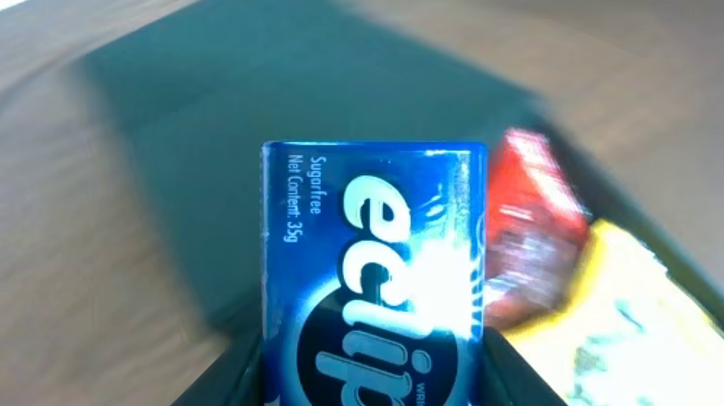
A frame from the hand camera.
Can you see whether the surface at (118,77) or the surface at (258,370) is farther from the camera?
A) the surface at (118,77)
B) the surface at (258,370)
A)
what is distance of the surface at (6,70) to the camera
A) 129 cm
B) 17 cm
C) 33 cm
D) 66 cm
C)
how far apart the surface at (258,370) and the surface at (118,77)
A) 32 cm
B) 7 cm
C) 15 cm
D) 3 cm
A)
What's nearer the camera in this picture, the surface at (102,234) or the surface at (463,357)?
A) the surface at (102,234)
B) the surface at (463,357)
B)
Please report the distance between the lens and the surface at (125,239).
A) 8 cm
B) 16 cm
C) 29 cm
C)
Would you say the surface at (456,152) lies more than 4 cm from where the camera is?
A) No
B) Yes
B)
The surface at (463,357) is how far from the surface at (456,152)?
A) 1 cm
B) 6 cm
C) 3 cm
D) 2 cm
C)
